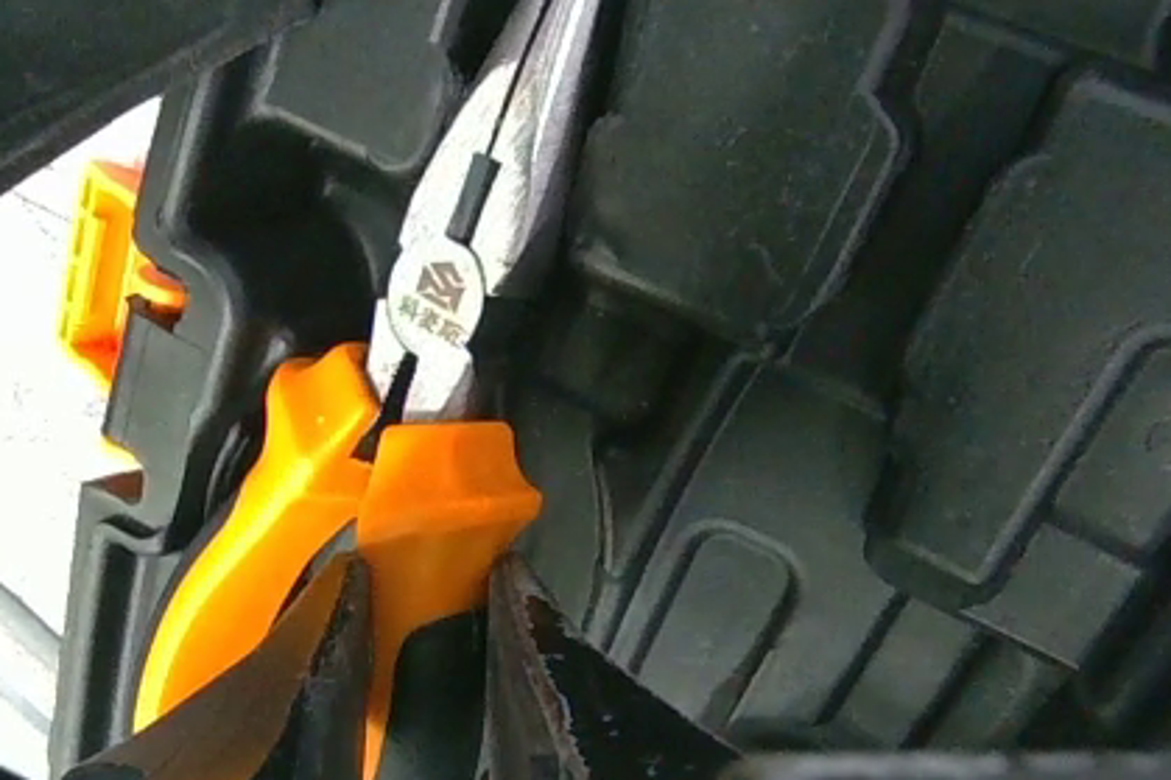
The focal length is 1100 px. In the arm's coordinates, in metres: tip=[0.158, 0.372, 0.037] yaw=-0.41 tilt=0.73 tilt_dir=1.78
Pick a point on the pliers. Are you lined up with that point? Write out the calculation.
Pliers: pixel (384, 465)
Spot straight below the gripper: (429, 579)
Offset right in the image ≈ -0.003 m
Offset up in the image ≈ 0.019 m
Image right, in the arm's axes = (cos(yaw), sin(yaw)) = (cos(-0.41), sin(-0.41)) = (0.917, -0.399)
Image up, in the arm's axes = (-sin(yaw), cos(yaw)) = (0.399, 0.917)
Move = offset right · image right + offset up · image up = -0.003 · (0.917, -0.399) + 0.019 · (0.399, 0.917) = (0.005, 0.019) m
Goal = tip + move = (0.158, 0.372) + (0.005, 0.019) = (0.163, 0.391) m
Length of the move = √(0.005² + 0.019²) = 0.01965 m
Lined up (within 0.02 m)? 0.01965 < 0.02, so yes
